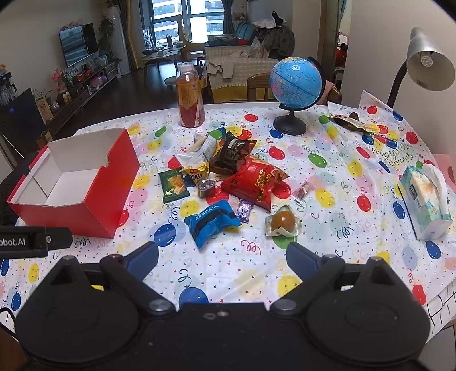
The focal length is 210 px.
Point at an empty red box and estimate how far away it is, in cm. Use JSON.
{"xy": [94, 200], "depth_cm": 30.0}
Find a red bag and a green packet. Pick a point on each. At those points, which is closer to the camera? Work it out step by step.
Red bag: pixel (252, 181), depth ≈ 36.5 cm
Green packet: pixel (173, 185), depth ≈ 41.6 cm
Comparison: 36.5 < 41.6
Closer: red bag
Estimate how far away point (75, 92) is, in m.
2.32
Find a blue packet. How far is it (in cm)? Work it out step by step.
Pixel: (212, 224)
Opposite edges: (191, 234), (232, 210)
Size in the image = √((232 − 191)² + (234 − 210)²) = 48 px
Physical size ≈ 8.0 cm
Depth = focal length × physical size ÷ size in the image = 210 × 8.0 ÷ 48 = 35.0 cm
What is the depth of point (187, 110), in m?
0.54
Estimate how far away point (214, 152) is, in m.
0.49
